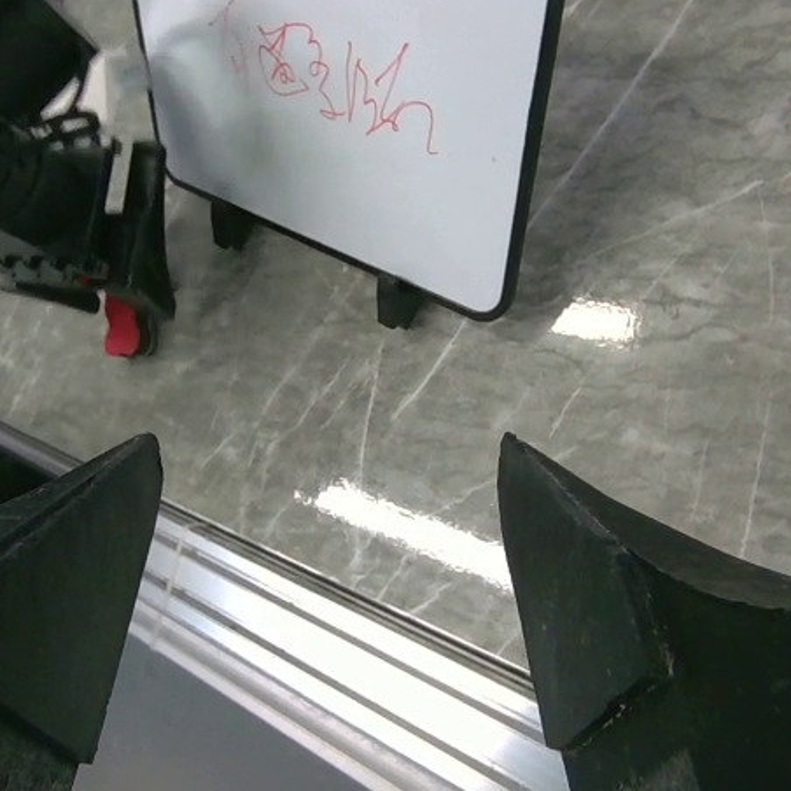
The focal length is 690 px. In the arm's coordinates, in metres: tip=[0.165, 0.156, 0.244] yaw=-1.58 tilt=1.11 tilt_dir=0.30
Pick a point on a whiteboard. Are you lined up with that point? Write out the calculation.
Whiteboard: at (349, 95)
Where the gripper would land if lowered straight down: (593, 463)
Offset right in the image ≈ -0.092 m
Offset up in the image ≈ 0.188 m
Image right, in the arm's axes = (cos(yaw), sin(yaw)) = (cos(-1.58), sin(-1.58)) = (-0.009, -1.000)
Image up, in the arm's axes = (-sin(yaw), cos(yaw)) = (1.000, -0.009)
Move = offset right * image right + offset up * image up = -0.092 * (-0.009, -1.000) + 0.188 * (1.000, -0.009) = (0.189, 0.090) m
New position = tip + move = (0.165, 0.156) + (0.189, 0.090) = (0.354, 0.246) m
Length of the move = sqrt(0.189^2 + 0.090^2) = 0.209 m
Lined up (within 0.02 m)? 0.209 >= 0.02, so no
